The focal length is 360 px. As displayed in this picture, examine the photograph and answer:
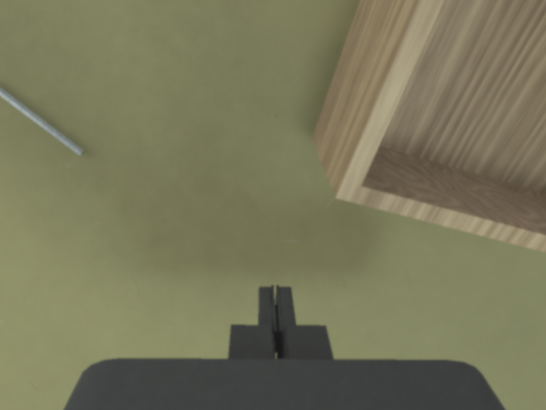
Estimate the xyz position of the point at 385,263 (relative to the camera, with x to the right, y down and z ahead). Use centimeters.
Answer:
(6.9, 3.6, 22.3)

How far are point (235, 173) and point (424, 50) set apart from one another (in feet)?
0.348

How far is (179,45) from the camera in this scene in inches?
6.50

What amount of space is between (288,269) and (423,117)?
11.3cm

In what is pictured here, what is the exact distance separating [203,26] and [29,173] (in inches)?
4.80

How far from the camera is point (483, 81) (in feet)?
0.569

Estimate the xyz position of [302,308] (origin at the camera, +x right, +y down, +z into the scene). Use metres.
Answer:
(0.020, 0.070, 0.238)

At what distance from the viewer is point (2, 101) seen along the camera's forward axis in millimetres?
173

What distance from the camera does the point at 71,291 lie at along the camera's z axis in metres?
0.227

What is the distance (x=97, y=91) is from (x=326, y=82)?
110 mm

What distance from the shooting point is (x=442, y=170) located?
0.178 meters

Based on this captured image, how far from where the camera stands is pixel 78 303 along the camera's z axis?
232 millimetres

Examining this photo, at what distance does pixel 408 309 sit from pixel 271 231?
11.1 cm

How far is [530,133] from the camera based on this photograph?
18.5 centimetres

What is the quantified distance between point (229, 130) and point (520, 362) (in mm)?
269

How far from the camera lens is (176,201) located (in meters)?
0.200

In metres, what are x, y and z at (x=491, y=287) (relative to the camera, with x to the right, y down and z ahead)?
(0.140, 0.053, 0.234)

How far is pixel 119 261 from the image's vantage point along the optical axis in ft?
0.714
